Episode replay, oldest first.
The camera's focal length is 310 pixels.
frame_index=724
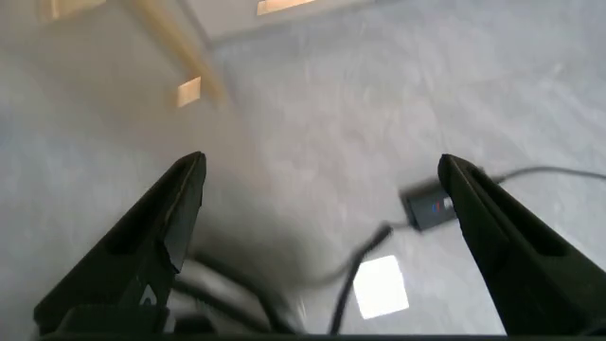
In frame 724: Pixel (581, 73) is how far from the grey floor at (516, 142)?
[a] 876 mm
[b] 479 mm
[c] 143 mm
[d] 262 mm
d
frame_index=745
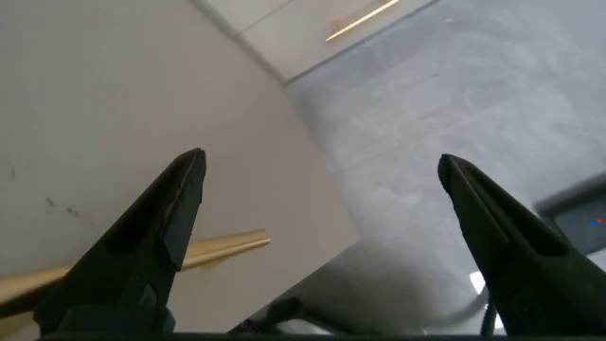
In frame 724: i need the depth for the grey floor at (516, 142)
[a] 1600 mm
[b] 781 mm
b
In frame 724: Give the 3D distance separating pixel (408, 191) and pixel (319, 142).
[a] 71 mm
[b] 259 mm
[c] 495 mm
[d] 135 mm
b
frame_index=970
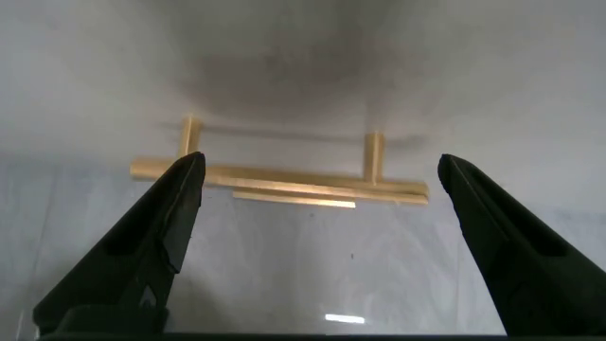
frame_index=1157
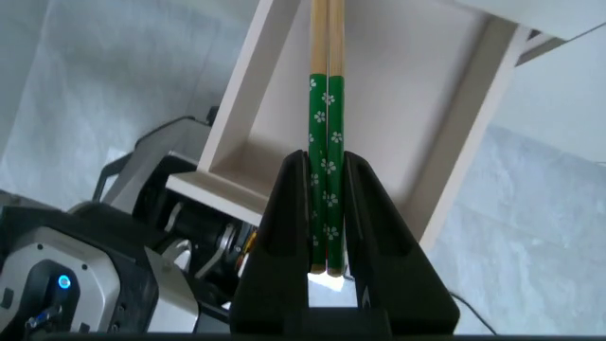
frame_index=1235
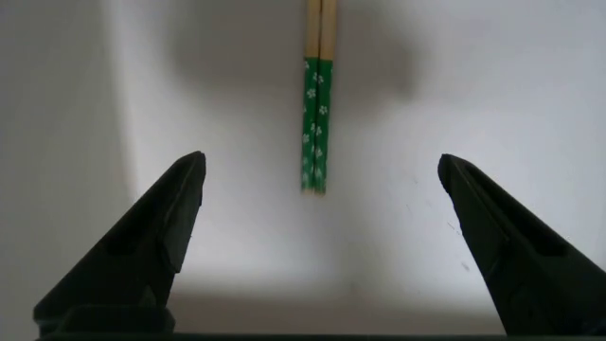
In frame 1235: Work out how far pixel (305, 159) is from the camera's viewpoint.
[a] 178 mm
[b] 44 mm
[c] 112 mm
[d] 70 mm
a
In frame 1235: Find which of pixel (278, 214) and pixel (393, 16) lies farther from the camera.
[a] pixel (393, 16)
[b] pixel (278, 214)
b
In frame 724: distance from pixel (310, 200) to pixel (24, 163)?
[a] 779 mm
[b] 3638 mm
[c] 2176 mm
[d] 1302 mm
a
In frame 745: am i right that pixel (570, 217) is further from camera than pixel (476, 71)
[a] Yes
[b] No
b
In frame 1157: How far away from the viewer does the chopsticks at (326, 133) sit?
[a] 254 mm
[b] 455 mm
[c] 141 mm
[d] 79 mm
c
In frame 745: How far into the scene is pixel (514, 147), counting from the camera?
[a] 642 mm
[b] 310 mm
a
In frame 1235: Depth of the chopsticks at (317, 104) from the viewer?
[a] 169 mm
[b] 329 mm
a
